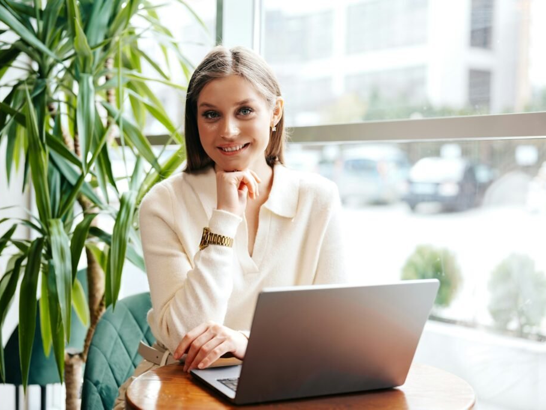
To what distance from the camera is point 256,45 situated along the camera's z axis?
2.53m

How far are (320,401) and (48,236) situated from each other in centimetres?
118

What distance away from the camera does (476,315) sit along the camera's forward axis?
5.90 ft

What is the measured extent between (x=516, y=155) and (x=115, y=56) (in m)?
1.34

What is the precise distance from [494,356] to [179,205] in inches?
38.4

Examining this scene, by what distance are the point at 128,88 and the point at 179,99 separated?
0.46 m

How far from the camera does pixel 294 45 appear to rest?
2417 millimetres

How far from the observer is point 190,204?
1.62 metres

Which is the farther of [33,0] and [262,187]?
[33,0]

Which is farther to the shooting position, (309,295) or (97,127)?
(97,127)

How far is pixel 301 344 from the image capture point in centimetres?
100

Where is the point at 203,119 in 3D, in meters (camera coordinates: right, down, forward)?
(-0.17, -0.21, 1.58)

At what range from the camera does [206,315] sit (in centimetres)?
141

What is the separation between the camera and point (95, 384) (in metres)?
1.67

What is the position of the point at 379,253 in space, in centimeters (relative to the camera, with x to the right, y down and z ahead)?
(36, 17, 213)

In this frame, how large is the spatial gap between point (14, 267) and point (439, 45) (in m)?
1.50

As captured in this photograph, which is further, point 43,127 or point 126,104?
point 126,104

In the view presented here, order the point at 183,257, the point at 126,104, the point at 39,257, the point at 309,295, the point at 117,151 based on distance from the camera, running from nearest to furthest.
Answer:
the point at 309,295 → the point at 183,257 → the point at 39,257 → the point at 117,151 → the point at 126,104

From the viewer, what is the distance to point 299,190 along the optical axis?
5.47 feet

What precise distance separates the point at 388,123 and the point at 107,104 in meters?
0.91

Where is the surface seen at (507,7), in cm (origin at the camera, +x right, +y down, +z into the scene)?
(65, -55, 174)

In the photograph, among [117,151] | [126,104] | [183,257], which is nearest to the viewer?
[183,257]

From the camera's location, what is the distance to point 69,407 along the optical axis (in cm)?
223
